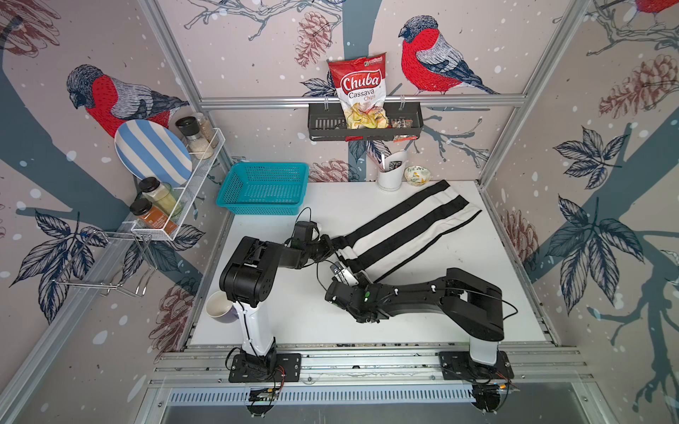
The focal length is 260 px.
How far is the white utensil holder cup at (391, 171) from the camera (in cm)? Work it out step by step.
Endpoints: (387, 191), (395, 151)
True size ≈ 18.4 cm
Size in the image = √((395 - 387)² + (191 - 151)²) = 41 px
Distance from the camera = focal length · true size / size in the image = 260 · 18.4 / 41 = 116.7 cm
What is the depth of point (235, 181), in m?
1.175
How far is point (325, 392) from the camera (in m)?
0.719
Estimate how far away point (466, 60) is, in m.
0.877
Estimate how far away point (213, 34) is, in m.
0.794
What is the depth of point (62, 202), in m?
0.531
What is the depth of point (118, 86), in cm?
65.5
